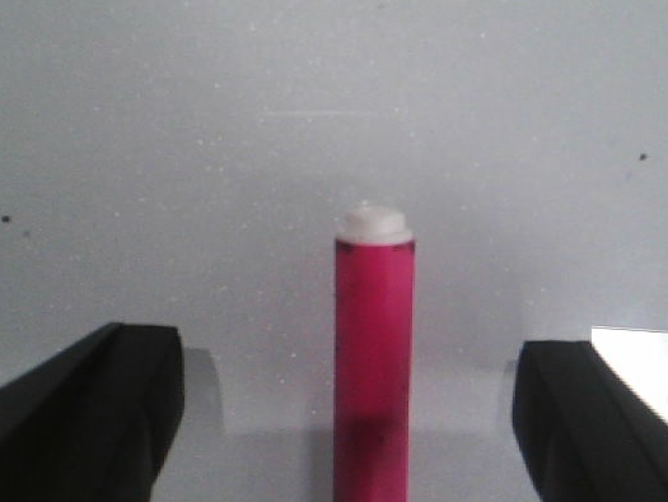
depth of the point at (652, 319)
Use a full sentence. The distance from the camera to the point at (652, 319) is 13.6 cm.
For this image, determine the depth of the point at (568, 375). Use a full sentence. From the lens, the point at (568, 375) is about 9.8 cm away.
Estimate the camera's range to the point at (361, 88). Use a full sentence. Relative to the camera, the point at (361, 88) sits at a depth of 13.1 cm.
